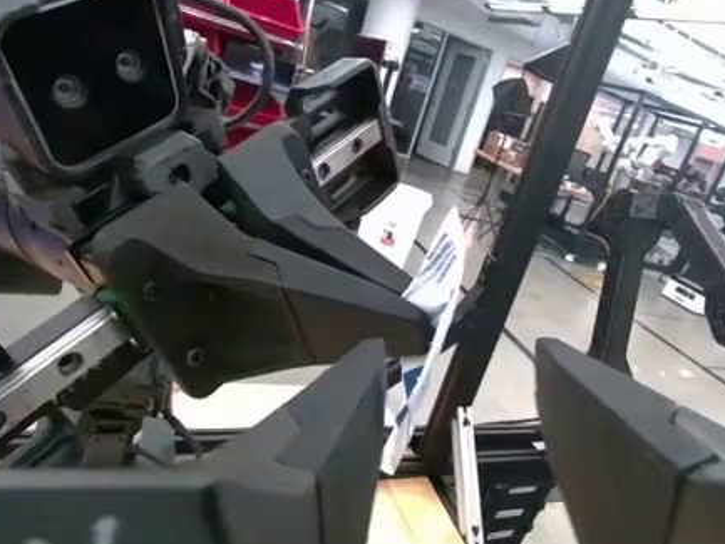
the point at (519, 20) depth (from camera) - 204.1 in
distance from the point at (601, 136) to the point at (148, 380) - 206.7 in
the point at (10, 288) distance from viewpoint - 9.5 in
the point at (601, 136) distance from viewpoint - 193.9 in
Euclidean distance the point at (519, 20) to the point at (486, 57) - 18.5 in
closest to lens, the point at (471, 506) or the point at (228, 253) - The point at (228, 253)
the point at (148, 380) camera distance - 19.6 in
